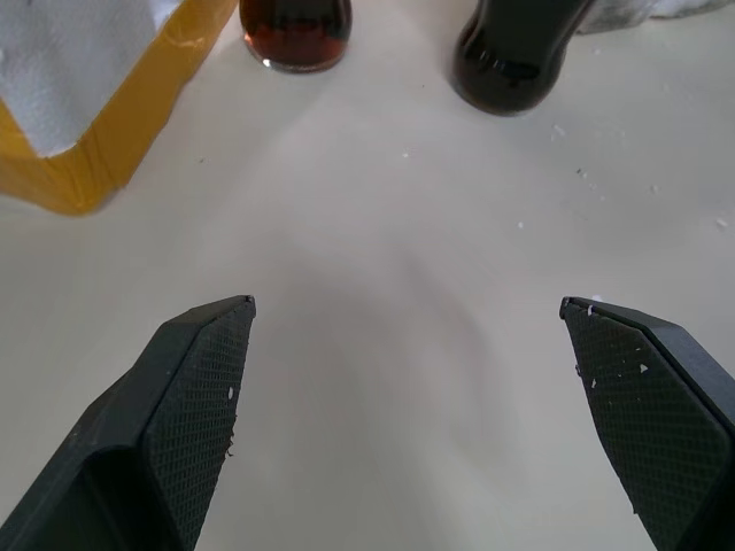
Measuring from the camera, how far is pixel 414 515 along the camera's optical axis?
0.479 feet

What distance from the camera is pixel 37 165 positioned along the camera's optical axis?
0.501 ft

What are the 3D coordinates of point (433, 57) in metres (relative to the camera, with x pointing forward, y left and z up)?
(0.251, -0.037, 0.123)

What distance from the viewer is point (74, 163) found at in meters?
0.159

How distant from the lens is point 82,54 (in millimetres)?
153

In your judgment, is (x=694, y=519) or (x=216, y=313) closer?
(x=694, y=519)

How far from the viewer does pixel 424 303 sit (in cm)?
18.1

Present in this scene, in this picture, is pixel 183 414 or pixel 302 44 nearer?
pixel 183 414

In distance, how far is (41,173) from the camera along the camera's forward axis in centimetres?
15.6

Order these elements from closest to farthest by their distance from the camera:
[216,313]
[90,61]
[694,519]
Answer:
[694,519]
[216,313]
[90,61]

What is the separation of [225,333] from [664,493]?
7.8 centimetres

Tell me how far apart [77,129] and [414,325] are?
14.2cm

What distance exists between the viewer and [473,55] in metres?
0.218

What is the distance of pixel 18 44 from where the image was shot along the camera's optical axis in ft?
0.435

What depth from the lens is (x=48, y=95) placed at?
0.145 m

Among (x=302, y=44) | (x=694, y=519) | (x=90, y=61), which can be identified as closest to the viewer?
(x=694, y=519)

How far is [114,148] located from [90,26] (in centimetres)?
4.3

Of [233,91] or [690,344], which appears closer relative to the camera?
[690,344]

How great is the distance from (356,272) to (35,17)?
0.133 meters

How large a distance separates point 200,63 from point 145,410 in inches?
8.54

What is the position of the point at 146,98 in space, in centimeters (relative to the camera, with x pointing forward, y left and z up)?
(18.9, 9.4, 7.6)

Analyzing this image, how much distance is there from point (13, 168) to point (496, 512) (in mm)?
204

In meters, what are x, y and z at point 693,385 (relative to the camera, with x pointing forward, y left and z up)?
(0.065, -0.048, -0.016)
